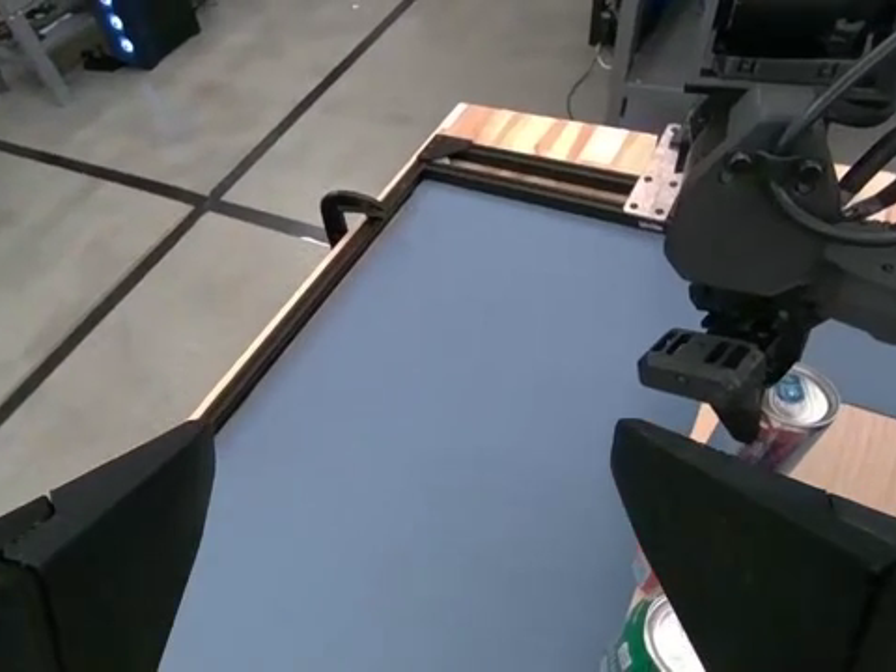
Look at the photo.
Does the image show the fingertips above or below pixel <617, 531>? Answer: In the image, the fingertips are above pixel <617, 531>.
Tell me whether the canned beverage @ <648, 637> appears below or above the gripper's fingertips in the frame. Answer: In the frame, the canned beverage @ <648, 637> is below the gripper's fingertips.
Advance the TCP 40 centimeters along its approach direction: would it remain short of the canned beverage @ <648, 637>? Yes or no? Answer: no
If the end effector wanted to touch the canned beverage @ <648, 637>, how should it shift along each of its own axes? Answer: Move 149 millimeters right, 210 millimeters down and 159 millimeters forward.
